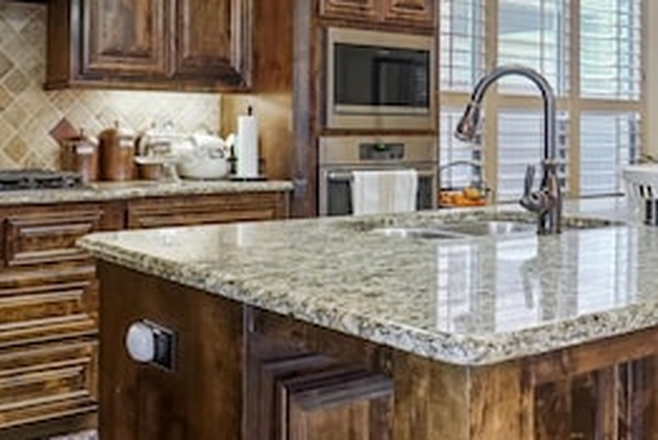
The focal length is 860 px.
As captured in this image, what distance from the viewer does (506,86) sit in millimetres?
5549

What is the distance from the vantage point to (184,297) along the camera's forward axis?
1.56 meters

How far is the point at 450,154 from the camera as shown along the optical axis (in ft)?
16.9

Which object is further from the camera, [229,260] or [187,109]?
[187,109]

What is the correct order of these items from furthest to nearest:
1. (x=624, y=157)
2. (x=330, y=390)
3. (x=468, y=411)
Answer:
(x=624, y=157), (x=330, y=390), (x=468, y=411)

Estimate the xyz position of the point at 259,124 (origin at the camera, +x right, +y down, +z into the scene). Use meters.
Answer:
(-0.32, -0.44, 3.92)

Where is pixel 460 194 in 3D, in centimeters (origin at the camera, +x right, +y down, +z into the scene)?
(60, -13, 406)

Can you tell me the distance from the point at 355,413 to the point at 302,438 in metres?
0.12

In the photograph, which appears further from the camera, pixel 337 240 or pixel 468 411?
pixel 337 240

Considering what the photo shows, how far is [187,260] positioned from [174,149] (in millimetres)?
2419

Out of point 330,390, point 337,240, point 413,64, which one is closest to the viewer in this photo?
point 330,390

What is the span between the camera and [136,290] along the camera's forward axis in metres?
1.70

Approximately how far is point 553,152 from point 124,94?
7.58 ft

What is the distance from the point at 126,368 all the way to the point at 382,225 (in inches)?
30.0

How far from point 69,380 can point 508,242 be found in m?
1.91

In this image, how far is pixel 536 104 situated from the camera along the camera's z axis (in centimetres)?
577

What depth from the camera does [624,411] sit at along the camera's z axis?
2061 mm

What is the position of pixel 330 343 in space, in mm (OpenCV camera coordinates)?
(-1, 170, 1246)

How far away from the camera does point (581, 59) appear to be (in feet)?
19.7

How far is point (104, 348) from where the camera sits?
181 cm

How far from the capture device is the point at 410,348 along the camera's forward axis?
1.06m

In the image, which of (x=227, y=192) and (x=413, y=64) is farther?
(x=413, y=64)

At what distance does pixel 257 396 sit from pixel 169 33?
8.21 ft
